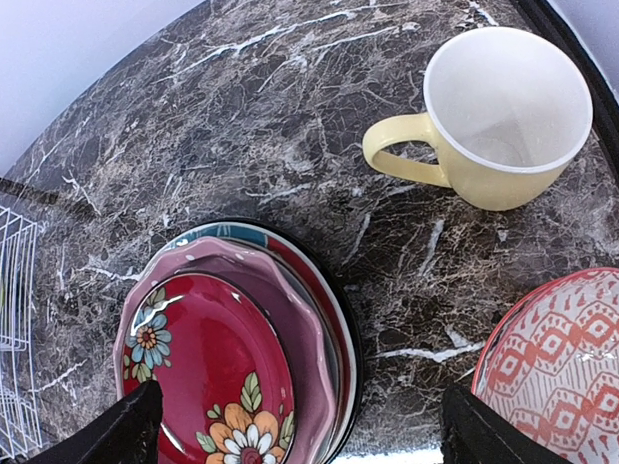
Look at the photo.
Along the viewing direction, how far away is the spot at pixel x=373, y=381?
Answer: 22.2 centimetres.
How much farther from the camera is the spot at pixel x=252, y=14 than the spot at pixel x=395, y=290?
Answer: 11.9 centimetres.
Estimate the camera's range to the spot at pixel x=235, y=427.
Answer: 19.1 centimetres.
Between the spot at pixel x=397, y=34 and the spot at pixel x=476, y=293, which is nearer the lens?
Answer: The spot at pixel x=476, y=293.
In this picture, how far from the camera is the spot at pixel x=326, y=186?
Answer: 26.6 centimetres.
